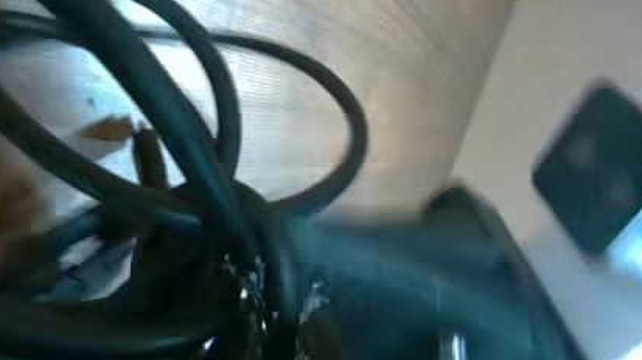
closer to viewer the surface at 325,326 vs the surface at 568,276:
surface at 325,326
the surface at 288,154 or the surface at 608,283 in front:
surface at 608,283
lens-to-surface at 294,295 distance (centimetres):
9.2
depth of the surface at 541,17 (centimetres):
85.7
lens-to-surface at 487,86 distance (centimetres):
89.1
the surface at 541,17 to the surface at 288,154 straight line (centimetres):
70.2
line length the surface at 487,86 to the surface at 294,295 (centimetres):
87.0
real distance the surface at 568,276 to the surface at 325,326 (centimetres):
11.0
